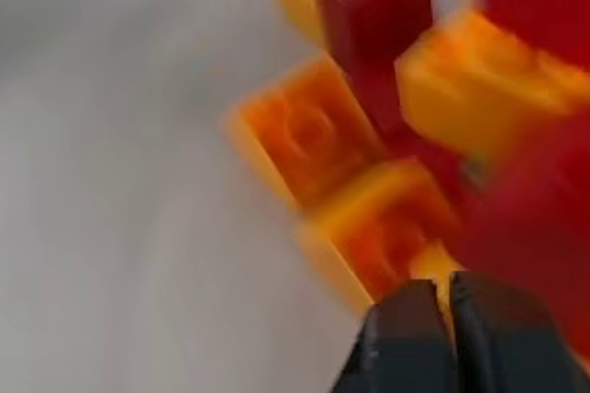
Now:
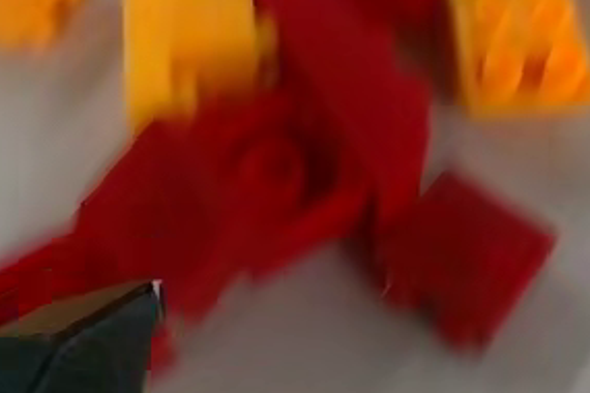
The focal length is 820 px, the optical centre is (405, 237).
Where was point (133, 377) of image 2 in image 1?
on the gripper
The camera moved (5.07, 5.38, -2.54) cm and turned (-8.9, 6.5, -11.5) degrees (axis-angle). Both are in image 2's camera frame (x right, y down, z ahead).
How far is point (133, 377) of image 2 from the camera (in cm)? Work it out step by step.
Same point in image 1: it moves with the camera, so can't triangulate
Estimated depth ≈ 9.3 cm
